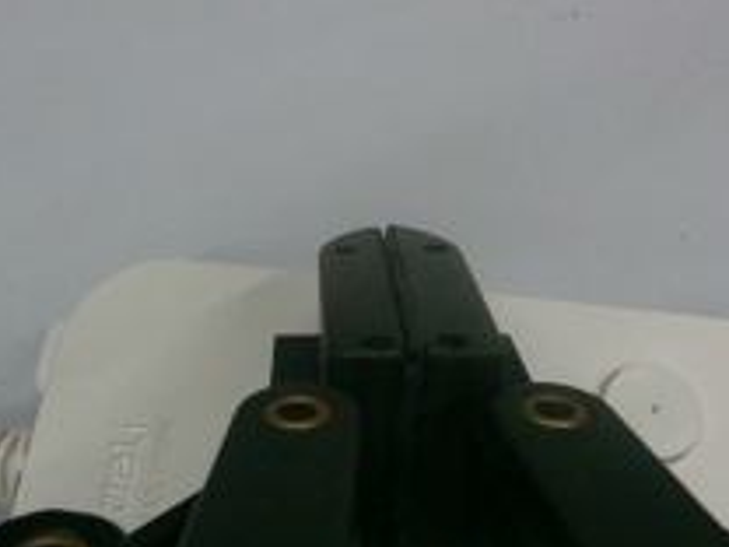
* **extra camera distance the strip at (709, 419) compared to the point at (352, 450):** 1.9 inches
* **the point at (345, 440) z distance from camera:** 2.6 inches
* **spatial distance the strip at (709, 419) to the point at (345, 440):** 2.8 inches
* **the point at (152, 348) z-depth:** 4.5 inches
